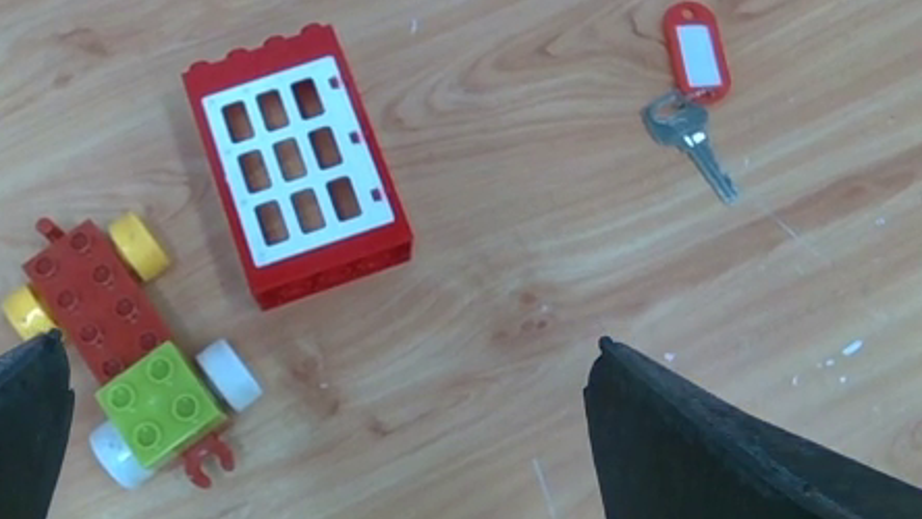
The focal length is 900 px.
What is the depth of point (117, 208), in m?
0.377
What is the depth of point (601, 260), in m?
0.360
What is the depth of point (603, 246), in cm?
36.1
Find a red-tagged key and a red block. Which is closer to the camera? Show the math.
Red-tagged key: at (690, 25), depth ~ 38.2 cm
Red block: at (297, 167), depth ~ 34.7 cm
Comparison: 34.7 < 38.2
Closer to the camera: red block
